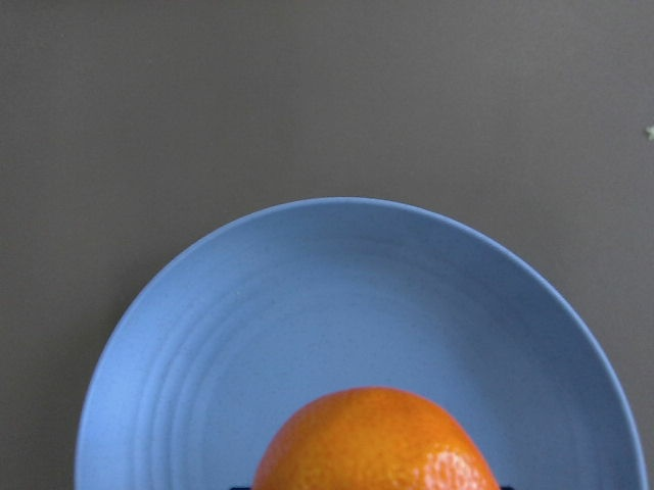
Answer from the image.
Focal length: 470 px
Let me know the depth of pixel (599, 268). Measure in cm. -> 21.4cm
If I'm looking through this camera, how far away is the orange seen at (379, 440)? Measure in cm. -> 13.2cm
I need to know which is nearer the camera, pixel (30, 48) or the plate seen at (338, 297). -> the plate seen at (338, 297)
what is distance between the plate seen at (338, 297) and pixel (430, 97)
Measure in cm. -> 10.9cm
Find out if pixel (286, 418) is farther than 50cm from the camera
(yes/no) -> no
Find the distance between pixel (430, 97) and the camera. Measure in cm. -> 23.4cm
